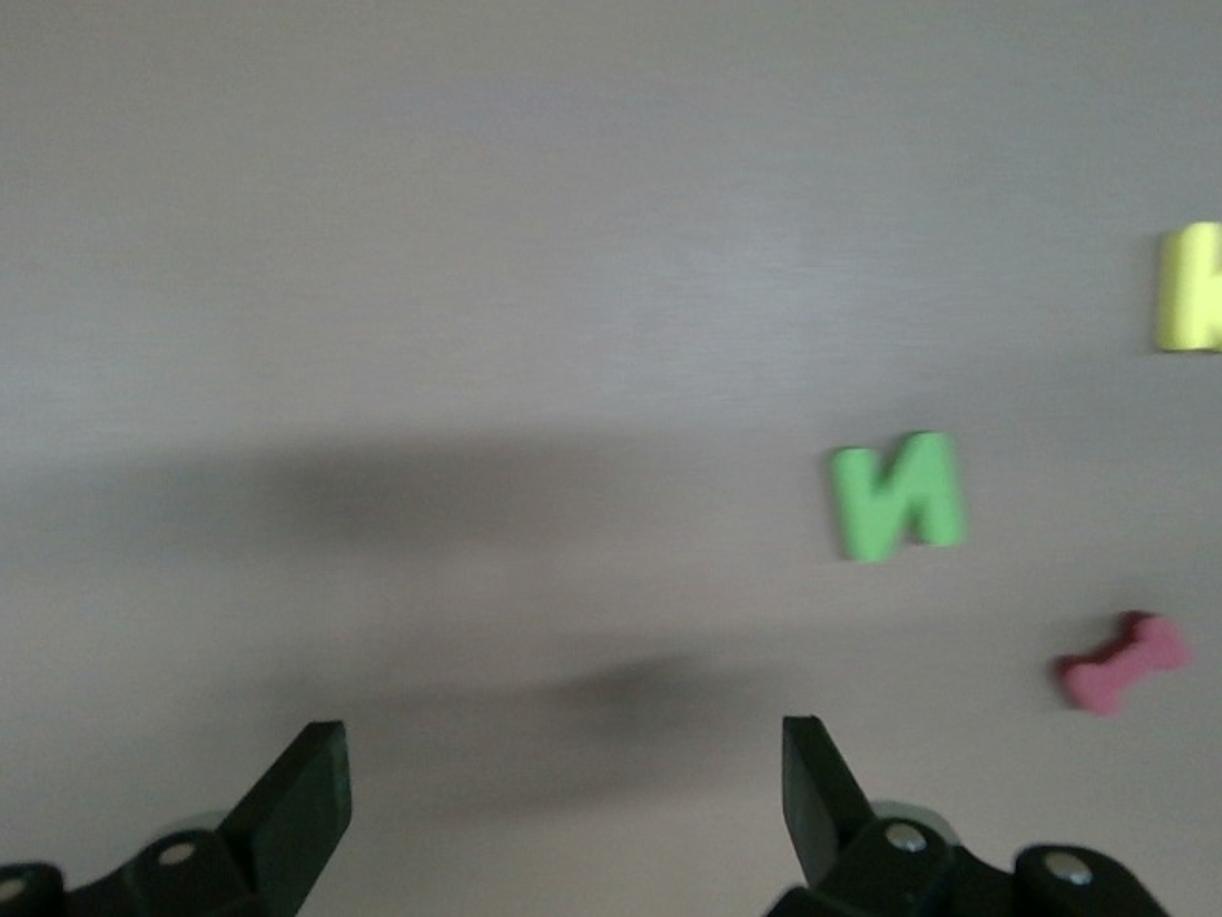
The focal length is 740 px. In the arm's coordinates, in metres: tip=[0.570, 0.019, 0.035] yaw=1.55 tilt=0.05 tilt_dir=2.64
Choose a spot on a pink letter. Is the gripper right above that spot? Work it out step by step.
Pink letter: pixel (1123, 667)
Going straight down, the gripper lands at: (570, 667)
Offset right in the image ≈ 0.153 m
Offset up in the image ≈ -0.002 m
Image right, in the arm's axes = (cos(yaw), sin(yaw)) = (cos(1.55), sin(1.55)) = (0.021, 1.000)
Image up, in the arm's axes = (-sin(yaw), cos(yaw)) = (-1.000, 0.021)
Move = offset right × image right + offset up × image up = 0.153 × (0.021, 1.000) + (-0.002) × (-1.000, 0.021) = (0.005, 0.153) m
Target = tip + move = (0.570, 0.019) + (0.005, 0.153) = (0.575, 0.172) m
Length of the move = √(0.005² + 0.153²) = 0.153 m
Lined up (within 0.02 m)? 0.153 ≥ 0.02, so no
